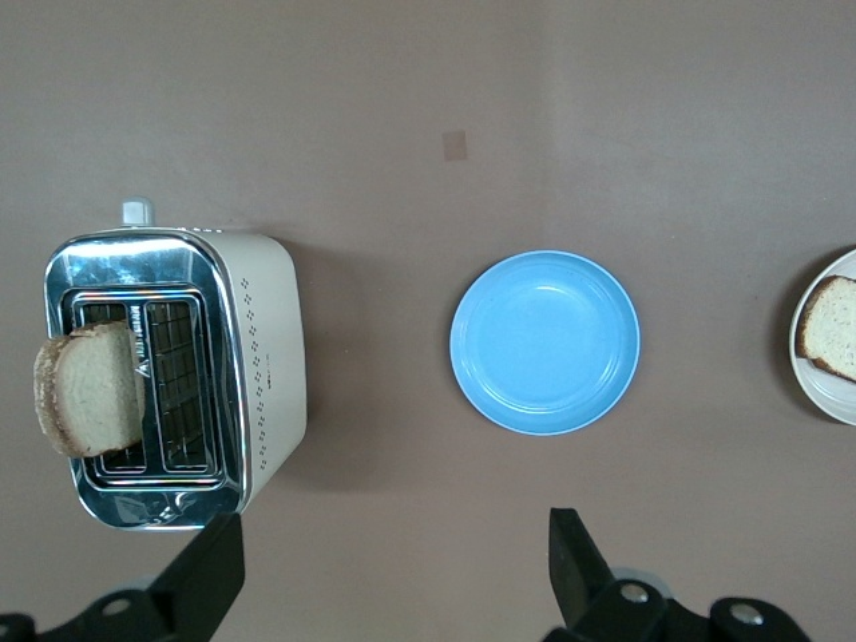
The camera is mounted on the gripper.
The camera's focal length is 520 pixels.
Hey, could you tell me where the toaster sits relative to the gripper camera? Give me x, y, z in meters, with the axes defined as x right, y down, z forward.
(-0.172, -0.020, 0.394)

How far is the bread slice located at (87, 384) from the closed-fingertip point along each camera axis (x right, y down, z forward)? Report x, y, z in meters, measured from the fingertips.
(-0.248, -0.019, 0.220)

